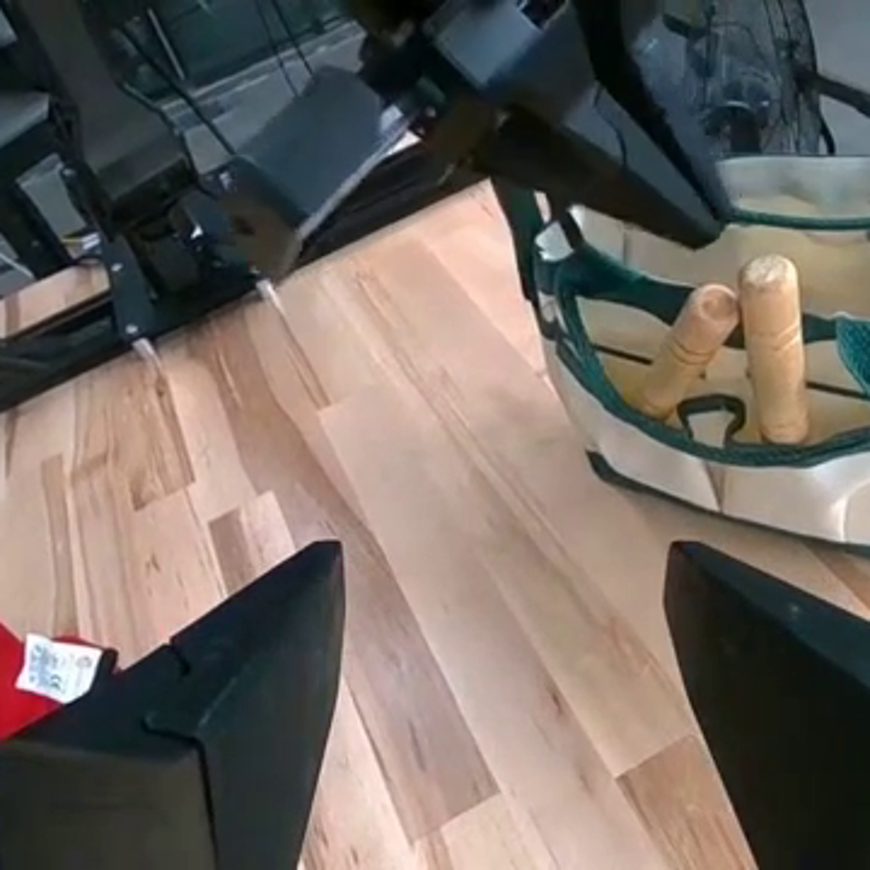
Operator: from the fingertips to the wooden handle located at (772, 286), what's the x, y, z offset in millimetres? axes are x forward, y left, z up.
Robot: (129, -89, 64)
